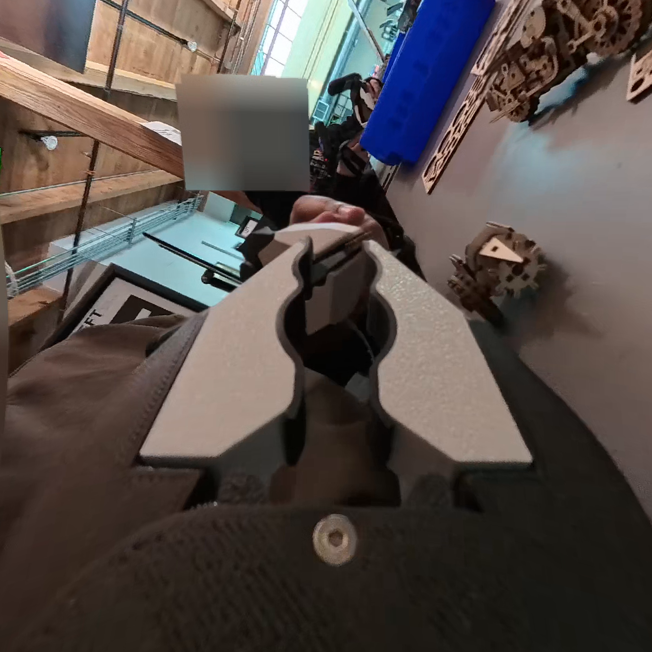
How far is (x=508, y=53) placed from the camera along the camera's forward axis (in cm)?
23.6

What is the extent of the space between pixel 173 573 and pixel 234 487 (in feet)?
0.044

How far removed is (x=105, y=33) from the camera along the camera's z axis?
3.309 m

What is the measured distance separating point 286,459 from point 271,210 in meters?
0.615

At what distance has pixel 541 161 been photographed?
8.90 inches

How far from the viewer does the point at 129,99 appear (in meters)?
4.006

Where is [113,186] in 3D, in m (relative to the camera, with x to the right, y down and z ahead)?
(-2.464, -1.672, 4.333)

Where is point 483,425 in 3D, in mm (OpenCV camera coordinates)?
(29, 17, 71)

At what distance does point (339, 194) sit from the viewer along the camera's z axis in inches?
43.39

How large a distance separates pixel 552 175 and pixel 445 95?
1.549 feet

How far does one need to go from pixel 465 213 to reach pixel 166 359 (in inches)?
11.89

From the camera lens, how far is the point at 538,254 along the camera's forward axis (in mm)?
179

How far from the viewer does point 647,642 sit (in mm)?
46

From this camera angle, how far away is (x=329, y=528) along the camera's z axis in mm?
57

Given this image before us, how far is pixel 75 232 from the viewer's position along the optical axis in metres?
4.059

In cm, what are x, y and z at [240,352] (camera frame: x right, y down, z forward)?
(-1.9, 0.5, 8.6)
